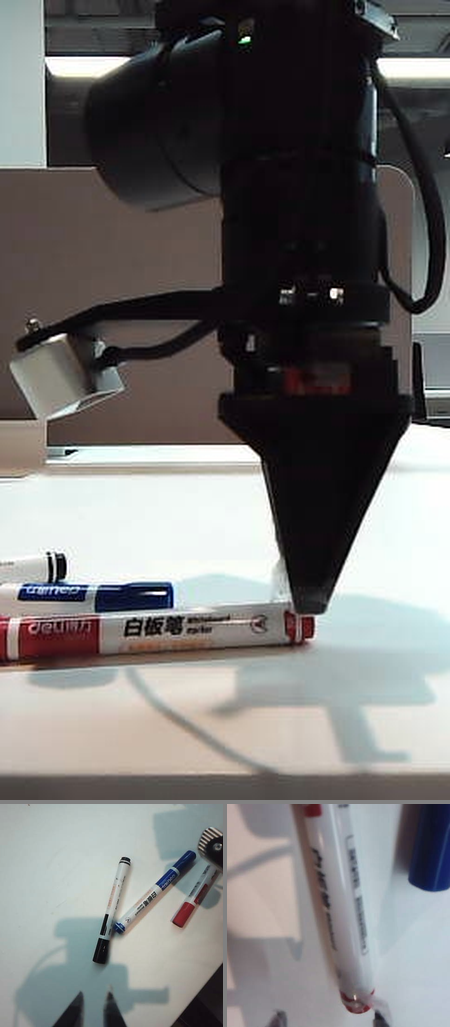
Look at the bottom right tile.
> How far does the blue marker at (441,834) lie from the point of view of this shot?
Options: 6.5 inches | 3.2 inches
3.2 inches
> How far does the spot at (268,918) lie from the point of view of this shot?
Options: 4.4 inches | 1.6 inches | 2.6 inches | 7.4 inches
4.4 inches
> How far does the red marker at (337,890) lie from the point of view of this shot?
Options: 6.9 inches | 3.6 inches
3.6 inches
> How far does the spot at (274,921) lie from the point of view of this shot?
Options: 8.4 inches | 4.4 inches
4.4 inches
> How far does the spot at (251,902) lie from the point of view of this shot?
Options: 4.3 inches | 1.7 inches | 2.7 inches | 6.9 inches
4.3 inches
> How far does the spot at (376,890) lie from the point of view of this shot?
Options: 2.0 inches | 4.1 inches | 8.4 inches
4.1 inches
